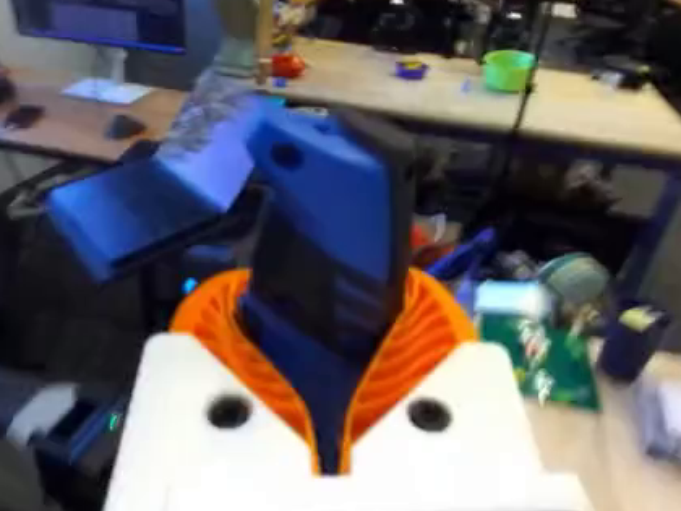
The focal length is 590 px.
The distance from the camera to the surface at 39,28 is 1.845 m.
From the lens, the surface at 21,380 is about 0.577 m away.
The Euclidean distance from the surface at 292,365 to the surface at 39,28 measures 2.068 m.
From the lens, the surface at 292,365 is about 0.167 m away.
